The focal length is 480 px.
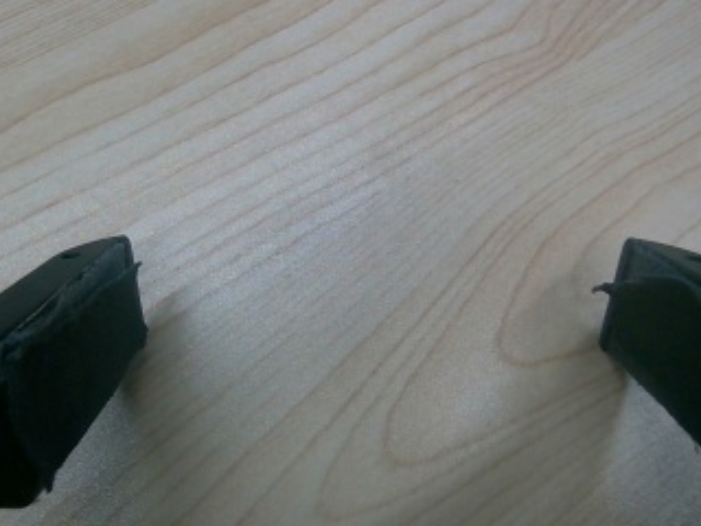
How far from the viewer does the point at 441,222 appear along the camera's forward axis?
0.108 m

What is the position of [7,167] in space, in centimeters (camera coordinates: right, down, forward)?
(-8.0, -2.2, 10.8)

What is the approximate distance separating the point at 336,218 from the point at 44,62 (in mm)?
87

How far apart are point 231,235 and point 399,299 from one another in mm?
39

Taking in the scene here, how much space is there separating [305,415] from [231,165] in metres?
0.059

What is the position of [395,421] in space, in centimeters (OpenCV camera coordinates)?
(0.9, 3.1, 9.2)

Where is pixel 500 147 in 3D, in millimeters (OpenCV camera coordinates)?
(36, -28, 116)

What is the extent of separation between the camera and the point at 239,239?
104 mm

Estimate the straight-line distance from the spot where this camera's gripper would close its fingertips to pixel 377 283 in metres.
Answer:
0.010

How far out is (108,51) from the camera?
0.121 metres

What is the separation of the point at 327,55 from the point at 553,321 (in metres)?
0.085

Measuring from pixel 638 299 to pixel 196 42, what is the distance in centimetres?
11.8

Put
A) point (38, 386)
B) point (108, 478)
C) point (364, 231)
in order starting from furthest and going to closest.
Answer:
1. point (364, 231)
2. point (108, 478)
3. point (38, 386)

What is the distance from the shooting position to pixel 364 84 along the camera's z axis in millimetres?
121

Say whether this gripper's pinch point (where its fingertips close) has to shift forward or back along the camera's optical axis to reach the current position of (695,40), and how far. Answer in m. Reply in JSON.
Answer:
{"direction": "forward", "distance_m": 0.020}

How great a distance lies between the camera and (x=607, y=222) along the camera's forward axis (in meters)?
0.110

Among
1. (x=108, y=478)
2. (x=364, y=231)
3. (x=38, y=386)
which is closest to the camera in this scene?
(x=38, y=386)

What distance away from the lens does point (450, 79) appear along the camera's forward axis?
123 mm

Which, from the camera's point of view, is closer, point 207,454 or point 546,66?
point 207,454

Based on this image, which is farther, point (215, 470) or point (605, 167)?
point (605, 167)

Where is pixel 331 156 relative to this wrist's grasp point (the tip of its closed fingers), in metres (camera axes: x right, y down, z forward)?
(-0.011, -0.027, 0.001)

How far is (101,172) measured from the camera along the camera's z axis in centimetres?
10.9

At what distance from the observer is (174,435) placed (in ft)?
0.293

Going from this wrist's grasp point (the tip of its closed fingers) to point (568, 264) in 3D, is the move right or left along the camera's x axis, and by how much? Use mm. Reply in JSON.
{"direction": "right", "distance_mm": 42}

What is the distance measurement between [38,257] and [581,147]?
0.128m

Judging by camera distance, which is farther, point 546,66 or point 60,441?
point 546,66

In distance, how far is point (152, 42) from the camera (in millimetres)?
123
